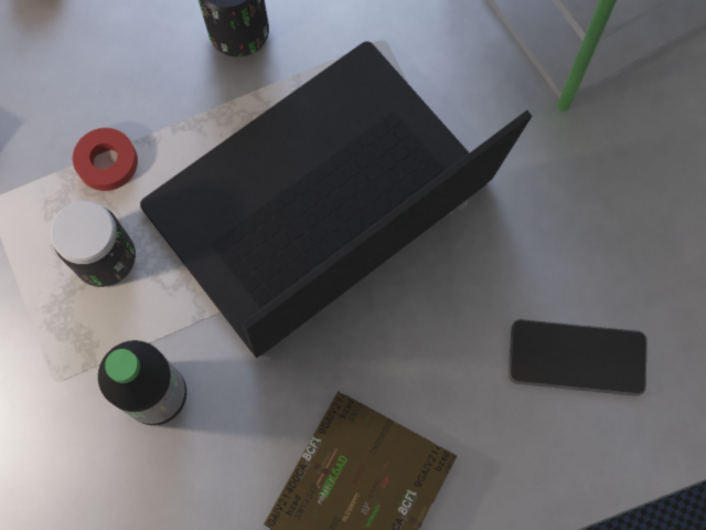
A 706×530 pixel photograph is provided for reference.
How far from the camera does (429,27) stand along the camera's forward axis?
4.074 feet

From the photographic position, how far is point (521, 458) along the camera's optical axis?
1.092 m

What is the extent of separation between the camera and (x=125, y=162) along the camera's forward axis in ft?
3.852

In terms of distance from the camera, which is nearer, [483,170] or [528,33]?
[483,170]

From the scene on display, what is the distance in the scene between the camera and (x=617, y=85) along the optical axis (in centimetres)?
121.6

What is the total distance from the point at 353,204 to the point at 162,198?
218 mm

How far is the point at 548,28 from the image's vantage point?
4.012 feet

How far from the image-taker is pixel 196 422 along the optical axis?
1108mm

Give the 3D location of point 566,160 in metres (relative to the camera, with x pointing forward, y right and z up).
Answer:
(1.189, 0.247, 0.121)

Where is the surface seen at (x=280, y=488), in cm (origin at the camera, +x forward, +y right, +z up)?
(108.6, -7.6, -23.6)

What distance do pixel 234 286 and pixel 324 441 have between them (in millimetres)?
200

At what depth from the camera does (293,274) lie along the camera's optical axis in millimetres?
1139

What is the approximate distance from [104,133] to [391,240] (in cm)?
37.9

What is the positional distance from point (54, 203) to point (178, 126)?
6.61 inches

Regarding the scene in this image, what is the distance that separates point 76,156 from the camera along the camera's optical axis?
3.862ft

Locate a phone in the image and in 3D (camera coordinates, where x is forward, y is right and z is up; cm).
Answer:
(578,357), at (111.4, 24.5, -10.0)

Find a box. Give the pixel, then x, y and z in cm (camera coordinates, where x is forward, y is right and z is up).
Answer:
[361,475], at (106.6, 0.9, -21.8)

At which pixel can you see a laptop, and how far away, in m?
(318, 194), 1.167 m

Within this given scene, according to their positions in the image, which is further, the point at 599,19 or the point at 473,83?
the point at 473,83
